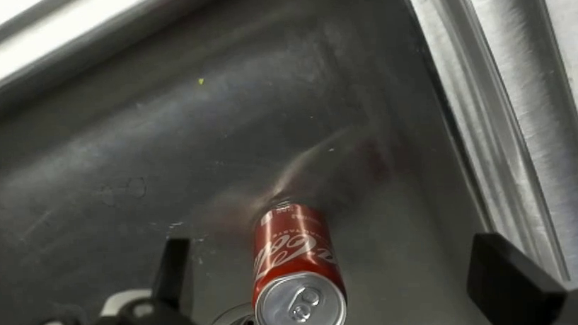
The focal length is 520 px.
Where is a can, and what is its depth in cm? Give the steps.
Position in the image: (296, 253)
Endpoints: (253, 276), (341, 276)
Apparent span = 341 − 253 = 88 px
Physical span ≈ 5.4 cm
Depth = focal length × physical span / apparent span = 520 × 5.4 / 88 = 31.9 cm
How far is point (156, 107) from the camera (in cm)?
36.9
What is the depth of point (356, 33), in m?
0.330
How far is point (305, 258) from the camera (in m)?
0.313
